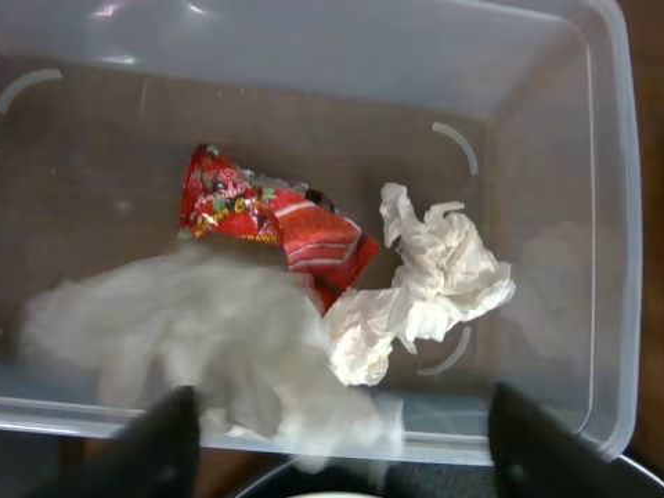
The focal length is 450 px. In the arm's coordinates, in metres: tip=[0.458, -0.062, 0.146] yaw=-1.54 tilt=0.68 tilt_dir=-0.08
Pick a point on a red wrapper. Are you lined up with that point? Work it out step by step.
Red wrapper: pixel (240, 205)
Going straight down, the gripper lands at: (319, 374)
Gap right in the picture: about -0.039 m
Gap up in the picture: about 0.074 m
Picture right, in the arm's axes = (cos(yaw), sin(yaw)) = (cos(-1.54), sin(-1.54)) = (0.031, -1.000)
Picture up, in the arm's axes = (-sin(yaw), cos(yaw)) = (1.000, 0.031)
Move = gap right * picture right + gap up * picture up = -0.039 * (0.031, -1.000) + 0.074 * (1.000, 0.031) = (0.073, 0.041) m
Goal = tip + move = (0.458, -0.062) + (0.073, 0.041) = (0.531, -0.021) m
Length of the move = sqrt(0.073^2 + 0.041^2) = 0.084 m
Lined up (within 0.02 m)? 0.084 >= 0.02, so no
